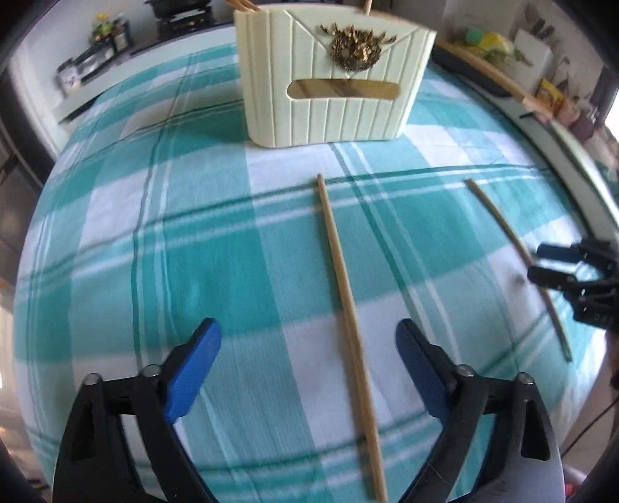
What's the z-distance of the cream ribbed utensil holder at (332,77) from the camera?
About 14.1 centimetres
